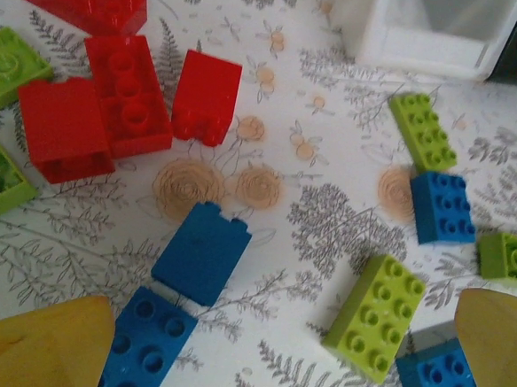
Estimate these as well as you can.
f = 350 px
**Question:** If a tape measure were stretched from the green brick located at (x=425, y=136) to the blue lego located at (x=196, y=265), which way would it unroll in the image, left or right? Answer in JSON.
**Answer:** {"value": "left"}

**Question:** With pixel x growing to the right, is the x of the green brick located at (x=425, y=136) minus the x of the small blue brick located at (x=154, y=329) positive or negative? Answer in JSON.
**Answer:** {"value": "positive"}

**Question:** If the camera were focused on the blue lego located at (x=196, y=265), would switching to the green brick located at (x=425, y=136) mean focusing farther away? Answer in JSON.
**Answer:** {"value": "yes"}

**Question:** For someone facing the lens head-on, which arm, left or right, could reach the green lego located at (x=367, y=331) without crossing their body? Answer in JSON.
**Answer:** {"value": "left"}

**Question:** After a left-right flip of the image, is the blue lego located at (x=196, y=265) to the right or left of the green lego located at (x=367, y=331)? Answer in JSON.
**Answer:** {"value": "right"}

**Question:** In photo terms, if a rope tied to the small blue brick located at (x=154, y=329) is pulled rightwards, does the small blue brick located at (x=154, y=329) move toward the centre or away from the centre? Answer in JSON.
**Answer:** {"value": "toward the centre"}

